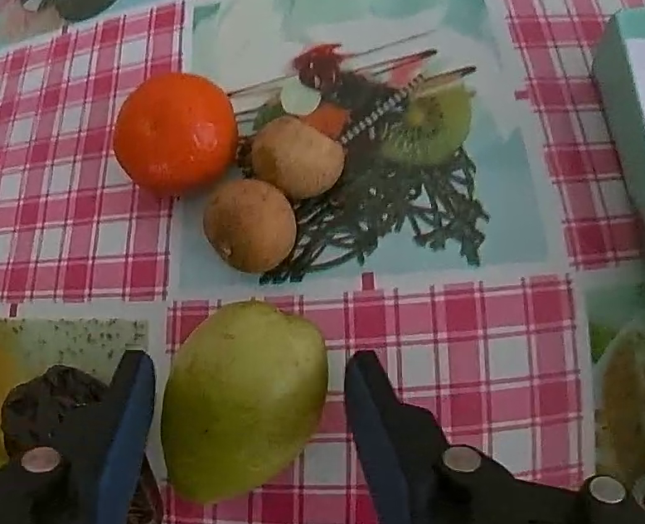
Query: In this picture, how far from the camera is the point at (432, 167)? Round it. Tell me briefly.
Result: Depth: 6 inches.
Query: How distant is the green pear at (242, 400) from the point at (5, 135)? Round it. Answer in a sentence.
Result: The distance is about 6 inches.
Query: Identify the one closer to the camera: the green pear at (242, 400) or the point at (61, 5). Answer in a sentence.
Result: That would be the green pear at (242, 400).
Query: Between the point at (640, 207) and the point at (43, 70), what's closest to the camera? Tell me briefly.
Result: Should be the point at (640, 207).
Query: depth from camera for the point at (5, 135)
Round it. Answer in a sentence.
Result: The depth is 7 inches.
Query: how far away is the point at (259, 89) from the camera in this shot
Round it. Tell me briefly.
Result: Close to 7 inches.
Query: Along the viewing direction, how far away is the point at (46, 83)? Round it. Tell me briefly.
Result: Somewhere near 7 inches.
